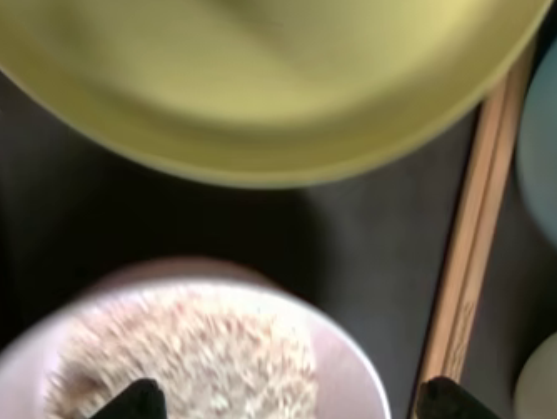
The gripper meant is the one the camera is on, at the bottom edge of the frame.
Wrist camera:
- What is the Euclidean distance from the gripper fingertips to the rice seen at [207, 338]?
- 9cm
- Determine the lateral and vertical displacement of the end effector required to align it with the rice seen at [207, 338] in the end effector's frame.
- left by 3cm and down by 4cm
